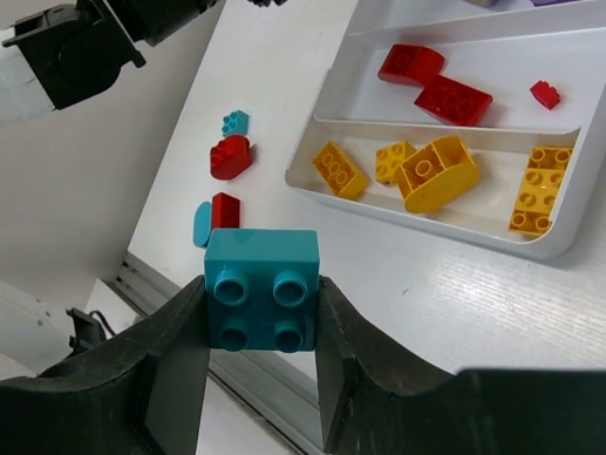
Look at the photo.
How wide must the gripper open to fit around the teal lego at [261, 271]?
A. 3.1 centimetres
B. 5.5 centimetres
A.
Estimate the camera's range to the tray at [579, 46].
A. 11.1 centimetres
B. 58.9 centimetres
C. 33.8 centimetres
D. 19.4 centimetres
C.
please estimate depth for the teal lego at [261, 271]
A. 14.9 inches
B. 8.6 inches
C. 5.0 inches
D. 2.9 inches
C.
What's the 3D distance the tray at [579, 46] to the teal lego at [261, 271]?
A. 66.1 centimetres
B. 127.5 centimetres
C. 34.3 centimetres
C.
